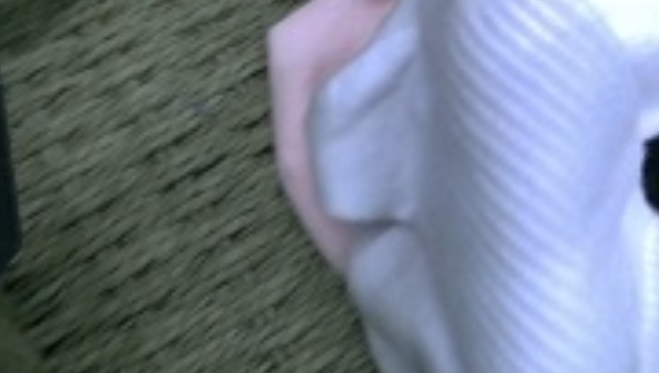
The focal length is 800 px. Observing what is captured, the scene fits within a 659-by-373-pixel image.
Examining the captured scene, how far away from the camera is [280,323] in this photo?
21.1cm

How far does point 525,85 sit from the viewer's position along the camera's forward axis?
0.143 m

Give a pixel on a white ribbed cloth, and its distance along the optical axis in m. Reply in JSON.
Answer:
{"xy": [554, 137], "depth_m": 0.144}

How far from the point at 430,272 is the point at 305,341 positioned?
0.052 meters

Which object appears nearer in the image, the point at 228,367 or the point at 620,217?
the point at 620,217

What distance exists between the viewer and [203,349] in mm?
209

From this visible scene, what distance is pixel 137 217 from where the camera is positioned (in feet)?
0.690

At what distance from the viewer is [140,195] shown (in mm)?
211

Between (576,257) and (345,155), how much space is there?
0.173 ft

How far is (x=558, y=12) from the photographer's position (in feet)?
0.456

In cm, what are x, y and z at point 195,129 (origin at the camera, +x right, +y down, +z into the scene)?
(-3.6, -1.5, 21.3)

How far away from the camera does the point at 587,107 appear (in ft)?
0.475

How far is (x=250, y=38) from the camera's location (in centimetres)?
21.5

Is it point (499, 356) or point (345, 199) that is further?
point (345, 199)

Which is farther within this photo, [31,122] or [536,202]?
[31,122]

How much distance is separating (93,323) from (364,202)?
0.080 m

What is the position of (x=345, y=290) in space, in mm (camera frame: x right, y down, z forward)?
(4, 27, 213)
